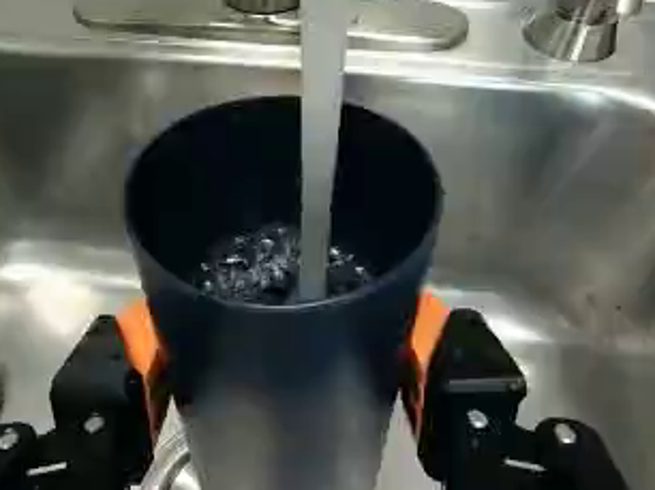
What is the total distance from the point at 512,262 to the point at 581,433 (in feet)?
0.948

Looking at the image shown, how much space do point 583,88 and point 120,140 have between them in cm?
30.3

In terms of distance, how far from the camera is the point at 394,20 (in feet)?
1.059

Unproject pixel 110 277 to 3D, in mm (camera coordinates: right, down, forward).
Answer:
(-187, 28, 427)

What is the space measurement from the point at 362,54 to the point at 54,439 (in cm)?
26.4

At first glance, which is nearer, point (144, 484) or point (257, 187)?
point (257, 187)

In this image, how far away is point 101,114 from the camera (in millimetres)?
337

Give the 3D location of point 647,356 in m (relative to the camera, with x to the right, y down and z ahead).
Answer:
(0.198, 0.068, 0.345)

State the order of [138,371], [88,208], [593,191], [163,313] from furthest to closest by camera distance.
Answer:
[88,208] > [593,191] > [138,371] > [163,313]

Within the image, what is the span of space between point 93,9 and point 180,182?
0.261 m

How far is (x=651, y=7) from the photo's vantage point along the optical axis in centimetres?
36.4

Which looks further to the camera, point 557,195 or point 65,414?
point 557,195

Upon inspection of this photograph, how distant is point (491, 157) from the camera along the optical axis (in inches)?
13.52

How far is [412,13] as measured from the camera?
32.9cm

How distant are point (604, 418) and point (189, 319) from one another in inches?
14.45

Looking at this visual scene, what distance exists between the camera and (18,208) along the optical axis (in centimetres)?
40.3

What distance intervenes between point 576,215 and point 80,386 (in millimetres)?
328

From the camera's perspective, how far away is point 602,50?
12.49 inches

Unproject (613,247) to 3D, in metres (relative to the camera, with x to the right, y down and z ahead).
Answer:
(0.185, 0.000, 0.354)

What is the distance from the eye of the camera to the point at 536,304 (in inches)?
16.57

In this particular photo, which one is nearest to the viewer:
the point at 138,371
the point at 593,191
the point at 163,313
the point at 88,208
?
the point at 163,313

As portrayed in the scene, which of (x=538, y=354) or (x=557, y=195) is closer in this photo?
(x=557, y=195)

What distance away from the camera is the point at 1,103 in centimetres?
33.3
